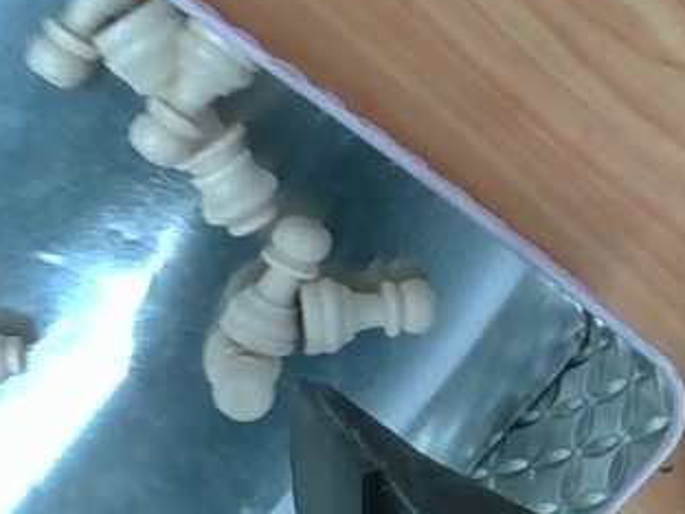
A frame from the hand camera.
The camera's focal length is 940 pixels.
Q: Checking: how far is the spot at column 3, row 345 from my camera right now?
A: About 7.5 inches
Q: How far is the spot at column 380, row 69 from me, looking through this camera?
A: About 7.9 inches
Q: Camera distance of the spot at column 374, row 183?
A: About 8.0 inches
Q: Estimate the true distance between the spot at column 31, row 16 and the spot at column 629, row 323.
A: About 5.6 inches
Q: Say the depth of the spot at column 246, row 447.
A: About 8.5 inches
